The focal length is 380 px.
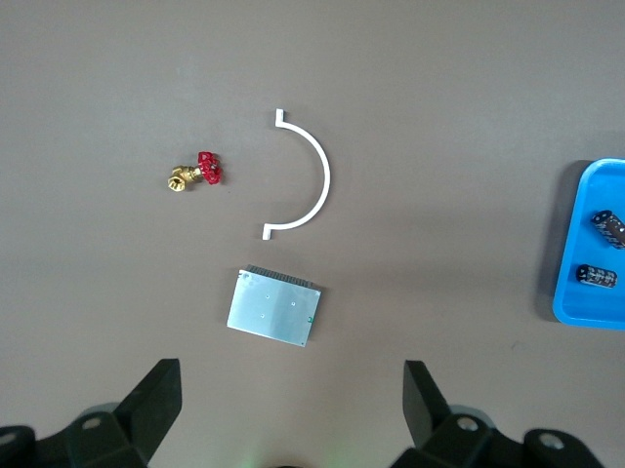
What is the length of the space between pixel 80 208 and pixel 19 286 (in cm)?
17.9

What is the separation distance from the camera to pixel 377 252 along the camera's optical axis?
61.2 centimetres

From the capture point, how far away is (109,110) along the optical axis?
0.578m

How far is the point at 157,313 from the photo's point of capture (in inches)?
25.12

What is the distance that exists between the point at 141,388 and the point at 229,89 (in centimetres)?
52.8

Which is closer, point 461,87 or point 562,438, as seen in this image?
point 562,438

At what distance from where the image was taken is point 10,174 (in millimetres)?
598

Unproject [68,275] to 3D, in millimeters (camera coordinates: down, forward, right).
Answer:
(62, 628, -413)

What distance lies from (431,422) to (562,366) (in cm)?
67.7

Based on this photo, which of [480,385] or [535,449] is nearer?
[535,449]

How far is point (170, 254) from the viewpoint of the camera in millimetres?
619

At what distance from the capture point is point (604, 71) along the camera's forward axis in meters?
0.555

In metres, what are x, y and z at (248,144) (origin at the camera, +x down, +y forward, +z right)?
(-0.145, 0.585, -0.104)

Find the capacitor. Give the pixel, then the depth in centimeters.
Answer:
[609, 228], 56.8 centimeters

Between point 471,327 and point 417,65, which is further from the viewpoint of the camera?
point 471,327

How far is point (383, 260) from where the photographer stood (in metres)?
0.614

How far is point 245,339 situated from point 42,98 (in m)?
0.495

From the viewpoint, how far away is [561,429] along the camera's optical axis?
66.5 centimetres
